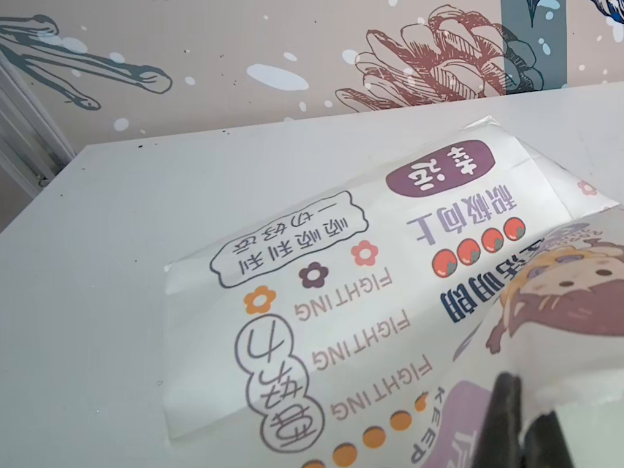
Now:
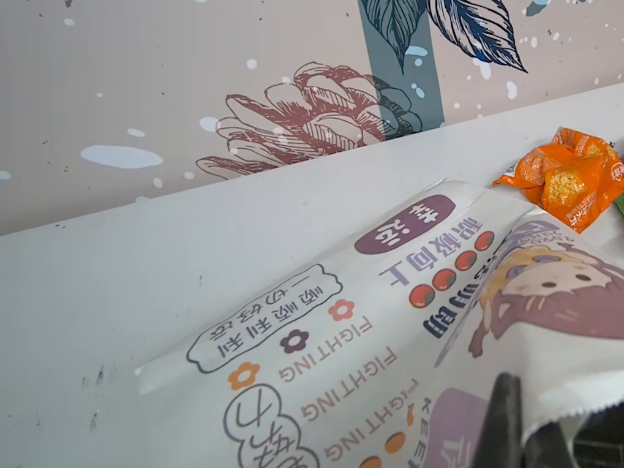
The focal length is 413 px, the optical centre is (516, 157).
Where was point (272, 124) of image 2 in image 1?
[404, 64]
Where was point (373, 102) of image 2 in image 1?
[498, 53]
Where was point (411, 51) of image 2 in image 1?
[544, 2]
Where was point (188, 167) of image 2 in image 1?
[329, 96]
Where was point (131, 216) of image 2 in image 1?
[279, 133]
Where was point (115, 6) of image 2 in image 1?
out of view
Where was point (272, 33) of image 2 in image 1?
out of view
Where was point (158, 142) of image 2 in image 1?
[306, 68]
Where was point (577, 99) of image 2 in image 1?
out of view
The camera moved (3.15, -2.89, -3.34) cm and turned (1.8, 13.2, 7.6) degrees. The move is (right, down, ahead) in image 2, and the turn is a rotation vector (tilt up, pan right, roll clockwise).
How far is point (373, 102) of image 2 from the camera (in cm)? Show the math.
Same point in image 1: (498, 53)
Lens distortion: small, but non-square pixels can throw off triangulation
Depth by eye ≈ 55.8 cm
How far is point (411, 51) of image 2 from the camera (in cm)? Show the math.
Same point in image 1: (544, 2)
Lens distortion: small, but non-square pixels can throw off triangulation
Depth by eye ≈ 55.1 cm
